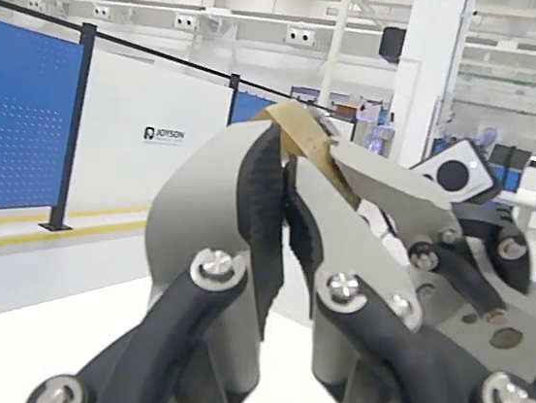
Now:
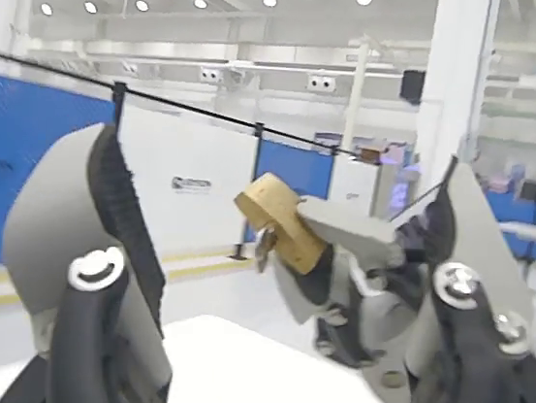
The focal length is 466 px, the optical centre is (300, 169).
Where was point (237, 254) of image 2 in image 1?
hidden
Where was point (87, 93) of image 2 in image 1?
[55, 35]
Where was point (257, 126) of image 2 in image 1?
[233, 78]
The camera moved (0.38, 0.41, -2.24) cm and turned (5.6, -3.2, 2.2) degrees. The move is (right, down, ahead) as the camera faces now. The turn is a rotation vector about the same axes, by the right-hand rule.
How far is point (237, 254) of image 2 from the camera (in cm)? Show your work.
In image 1: hidden, so can't triangulate
Depth ≈ 375.9 cm
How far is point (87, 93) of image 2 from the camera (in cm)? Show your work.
In image 1: (55, 35)
Lens distortion: small
Without the rotation = (55, 35) rotated by (-5.6, 3.2, -2.2) degrees = (88, 94)
Disparity in x = 88 − 87 = 1 px, too small to triangulate
Depth ≈ 241.8 cm
